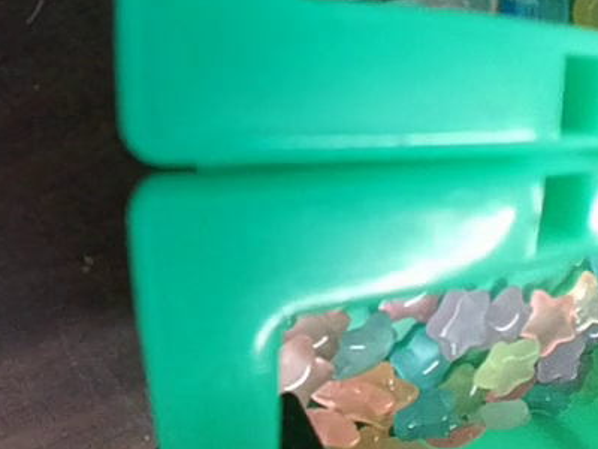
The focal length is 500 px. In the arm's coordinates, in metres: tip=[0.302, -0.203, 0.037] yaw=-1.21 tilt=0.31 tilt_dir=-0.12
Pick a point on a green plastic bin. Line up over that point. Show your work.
Green plastic bin: pixel (244, 71)
Where the gripper would land: (223, 343)
Gap right in the image ≈ -0.006 m (measured in the arm's xy plane; from this camera angle, the point appears right of the landing spot)
Gap up in the image ≈ 0.067 m
Image right, in the arm's axes = (cos(yaw), sin(yaw)) = (cos(-1.21), sin(-1.21)) = (0.353, -0.936)
Image up, in the arm's axes = (-sin(yaw), cos(yaw)) = (0.936, 0.353)
Move = gap right × image right + gap up × image up = -0.006 × (0.353, -0.936) + 0.067 × (0.936, 0.353) = (0.061, 0.029) m
New position = tip + move = (0.302, -0.203) + (0.061, 0.029) = (0.363, -0.174) m
Length of the move = √(0.061² + 0.029²) = 0.068 m
Lined up before moving (within 0.02 m)? 0.068 ≥ 0.02, so no
